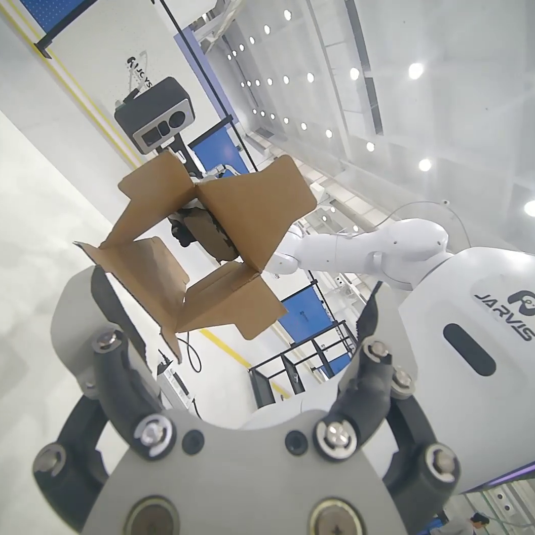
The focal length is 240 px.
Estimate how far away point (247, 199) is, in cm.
15.1
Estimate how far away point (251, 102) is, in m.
5.981
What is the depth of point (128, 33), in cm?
201.9
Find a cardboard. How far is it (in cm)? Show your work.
Location: (256, 206)
Opposite edges: (139, 302), (295, 166)
Size in pixels = sqrt((295 - 139)^2 + (302 - 166)^2) = 207 px
Physical size ≈ 13.1 cm
Depth = focal length * physical size / size in pixels = 240 * 13.1 / 207 = 15.2 cm
